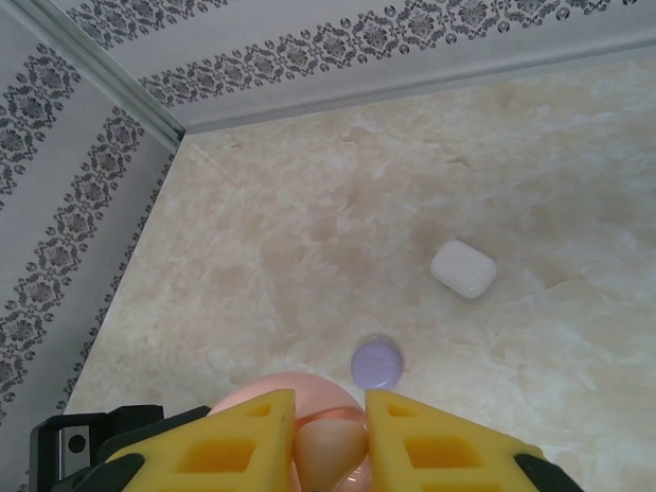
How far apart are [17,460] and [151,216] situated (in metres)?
0.407

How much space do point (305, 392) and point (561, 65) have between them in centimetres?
52.0

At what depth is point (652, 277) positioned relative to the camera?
0.340 meters

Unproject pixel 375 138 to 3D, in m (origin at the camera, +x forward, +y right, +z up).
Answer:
(0.551, 0.063, 0.142)

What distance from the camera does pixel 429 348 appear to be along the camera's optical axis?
1.299 ft

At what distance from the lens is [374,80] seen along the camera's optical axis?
1.956ft

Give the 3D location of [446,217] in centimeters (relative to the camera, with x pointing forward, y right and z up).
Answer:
(45.1, 12.8, 3.0)

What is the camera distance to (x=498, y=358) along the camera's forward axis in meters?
0.365

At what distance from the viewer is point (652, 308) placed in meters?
0.331

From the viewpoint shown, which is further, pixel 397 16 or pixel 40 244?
pixel 40 244

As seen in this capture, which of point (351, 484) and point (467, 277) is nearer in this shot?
point (351, 484)

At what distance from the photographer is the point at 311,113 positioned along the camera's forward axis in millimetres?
636

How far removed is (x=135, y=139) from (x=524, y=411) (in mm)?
743

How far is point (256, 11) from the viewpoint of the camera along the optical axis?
544 millimetres

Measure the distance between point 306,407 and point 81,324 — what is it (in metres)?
0.704

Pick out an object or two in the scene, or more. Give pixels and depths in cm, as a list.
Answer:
- purple case [376,363]: 39.2 cm
- table [255,238]: 56.7 cm
- closed white case [463,267]: 39.6 cm

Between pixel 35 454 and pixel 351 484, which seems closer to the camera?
pixel 351 484

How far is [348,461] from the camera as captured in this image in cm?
8.9
